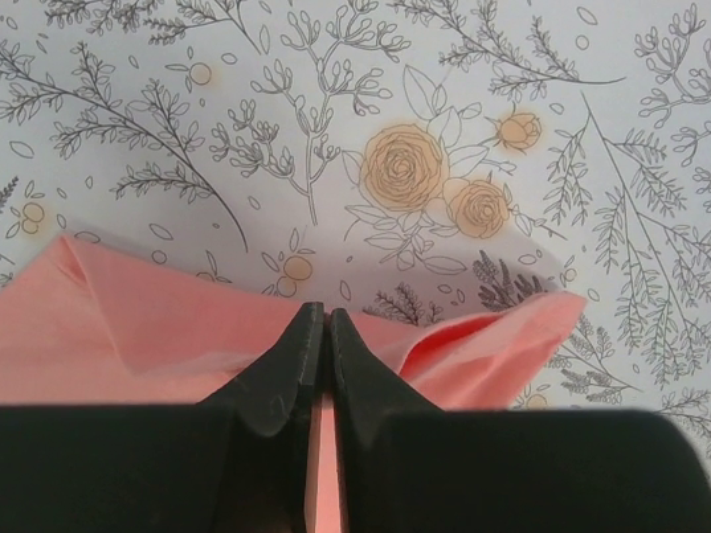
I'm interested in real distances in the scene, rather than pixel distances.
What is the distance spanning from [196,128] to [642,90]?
7.97 inches

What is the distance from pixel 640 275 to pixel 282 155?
0.182 metres

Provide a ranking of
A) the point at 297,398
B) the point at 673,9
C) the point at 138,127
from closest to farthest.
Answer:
the point at 297,398
the point at 138,127
the point at 673,9

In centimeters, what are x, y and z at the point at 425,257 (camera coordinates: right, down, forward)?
(3.2, -0.4, 24.2)

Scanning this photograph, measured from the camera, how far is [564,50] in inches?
9.17

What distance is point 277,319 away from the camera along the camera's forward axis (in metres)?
0.231

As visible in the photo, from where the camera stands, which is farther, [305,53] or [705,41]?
[705,41]

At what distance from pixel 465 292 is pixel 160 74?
16.7 cm

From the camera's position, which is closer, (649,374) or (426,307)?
(426,307)

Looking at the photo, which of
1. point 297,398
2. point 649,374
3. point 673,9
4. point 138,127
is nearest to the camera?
point 297,398

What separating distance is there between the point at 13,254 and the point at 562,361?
260mm

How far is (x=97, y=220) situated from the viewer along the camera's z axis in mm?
219

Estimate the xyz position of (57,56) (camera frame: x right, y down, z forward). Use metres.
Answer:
(-0.123, -0.087, 0.205)

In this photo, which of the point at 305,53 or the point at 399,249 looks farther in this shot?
the point at 399,249

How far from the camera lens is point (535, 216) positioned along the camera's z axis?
0.807 feet

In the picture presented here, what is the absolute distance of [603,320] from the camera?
261 mm

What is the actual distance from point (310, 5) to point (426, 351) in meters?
0.158

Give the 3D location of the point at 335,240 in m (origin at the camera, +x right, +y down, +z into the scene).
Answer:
(-0.009, -0.012, 0.235)

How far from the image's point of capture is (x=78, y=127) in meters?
0.211

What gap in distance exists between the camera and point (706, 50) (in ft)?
0.793

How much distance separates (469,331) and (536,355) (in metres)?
0.039

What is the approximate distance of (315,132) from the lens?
225mm

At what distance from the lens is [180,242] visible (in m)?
0.226
